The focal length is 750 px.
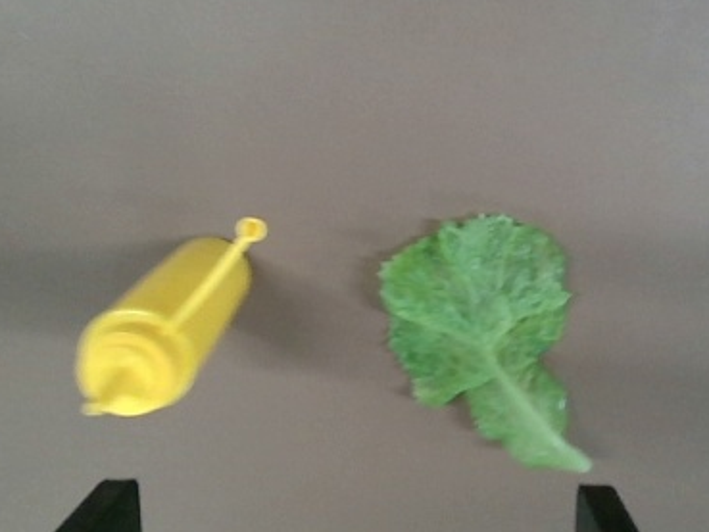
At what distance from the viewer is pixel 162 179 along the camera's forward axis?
0.45 meters

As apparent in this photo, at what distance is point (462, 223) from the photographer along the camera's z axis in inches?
17.37

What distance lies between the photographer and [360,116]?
429 mm

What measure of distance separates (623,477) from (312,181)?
28.2 cm

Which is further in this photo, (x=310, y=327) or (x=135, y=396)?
(x=310, y=327)

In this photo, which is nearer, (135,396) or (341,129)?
(135,396)

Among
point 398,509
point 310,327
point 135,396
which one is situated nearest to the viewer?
point 135,396

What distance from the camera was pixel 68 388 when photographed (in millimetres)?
485

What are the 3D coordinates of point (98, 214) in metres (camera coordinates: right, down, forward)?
(-0.151, -0.031, 0.453)

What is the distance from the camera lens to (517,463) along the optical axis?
48.7cm

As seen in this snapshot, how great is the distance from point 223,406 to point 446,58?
25.6cm

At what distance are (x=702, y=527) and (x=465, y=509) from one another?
0.534ft

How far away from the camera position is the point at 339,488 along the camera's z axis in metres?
0.50

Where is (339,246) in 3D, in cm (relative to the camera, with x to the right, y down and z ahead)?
(-0.8, -1.2, 45.1)

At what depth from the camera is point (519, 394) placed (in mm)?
443

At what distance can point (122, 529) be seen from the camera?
149 mm

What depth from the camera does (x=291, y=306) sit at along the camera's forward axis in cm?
46.3

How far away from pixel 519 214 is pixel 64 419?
315mm

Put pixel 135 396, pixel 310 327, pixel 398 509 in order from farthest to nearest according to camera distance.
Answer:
pixel 398 509 > pixel 310 327 > pixel 135 396

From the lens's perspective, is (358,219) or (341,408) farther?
(341,408)

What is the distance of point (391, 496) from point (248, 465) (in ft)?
0.31

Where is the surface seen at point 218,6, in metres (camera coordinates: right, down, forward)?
(-0.076, -0.145, 0.416)

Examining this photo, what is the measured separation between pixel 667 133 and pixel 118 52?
1.054 feet
